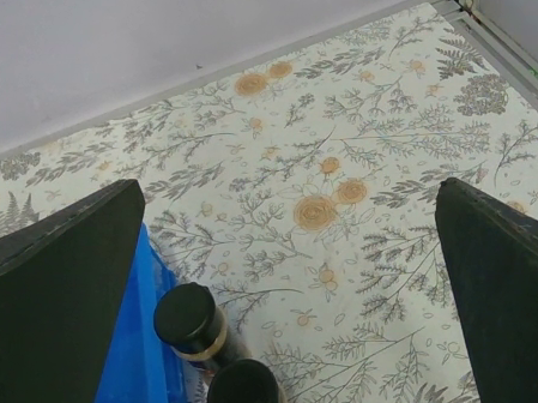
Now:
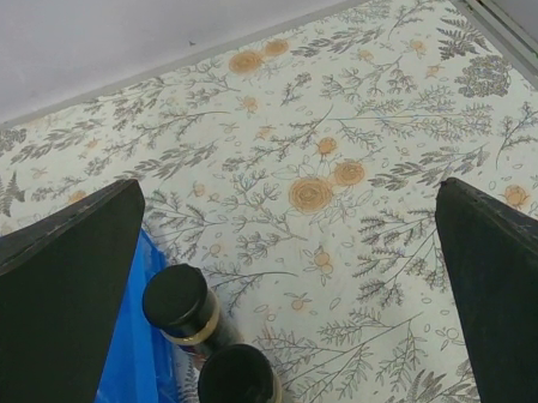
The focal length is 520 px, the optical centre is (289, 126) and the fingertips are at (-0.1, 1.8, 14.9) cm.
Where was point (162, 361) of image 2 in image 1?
[173, 377]
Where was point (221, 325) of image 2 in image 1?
[229, 341]
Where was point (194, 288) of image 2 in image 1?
[202, 305]
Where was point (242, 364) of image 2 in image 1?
[249, 378]
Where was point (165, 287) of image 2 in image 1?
[175, 304]
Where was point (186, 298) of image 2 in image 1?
[195, 314]
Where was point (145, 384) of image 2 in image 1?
[157, 398]
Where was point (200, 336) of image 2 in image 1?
[209, 352]
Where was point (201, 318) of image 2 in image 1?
[210, 334]
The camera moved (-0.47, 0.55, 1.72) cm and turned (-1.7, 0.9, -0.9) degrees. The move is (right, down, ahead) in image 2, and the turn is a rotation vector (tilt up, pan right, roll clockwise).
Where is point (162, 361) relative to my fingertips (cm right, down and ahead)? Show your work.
Match in image 1: (173, 377)
Lens distortion: small
With the camera's turn undone = (173, 377) rotated by (1.7, -0.9, 0.9) degrees = (162, 357)
Disparity in y = 357 - 361 = -4 px, too small to triangulate
Depth by eye: about 32.4 cm
Right of the camera = (x - centre x) * depth / focal length = (162 - 289) * 32.4 / 520 = -7.9 cm
Down from the camera = (y - centre y) * depth / focal length = (361 - 126) * 32.4 / 520 = 14.6 cm
Offset = (right, down, depth) - fingertips = (-7.9, 14.6, 32.4) - (-0.1, 1.8, 14.9) = (-7.8, 12.8, 17.5) cm
Between the fingers? no
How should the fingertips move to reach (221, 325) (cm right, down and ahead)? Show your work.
Match in image 1: (229, 341)
Lens distortion: small
With the camera's turn undone = (229, 341) rotated by (1.7, -0.9, 0.9) degrees = (218, 323)
Disparity in x = 218 - 221 = -3 px, too small to triangulate
Depth by eye: about 34.7 cm
Right of the camera = (x - centre x) * depth / focal length = (221 - 289) * 34.7 / 520 = -4.5 cm
Down from the camera = (y - centre y) * depth / focal length = (325 - 126) * 34.7 / 520 = 13.3 cm
Offset = (right, down, depth) - fingertips = (-4.5, 13.3, 34.7) - (-0.1, 1.8, 14.9) = (-4.4, 11.5, 19.8) cm
Between the fingers? no
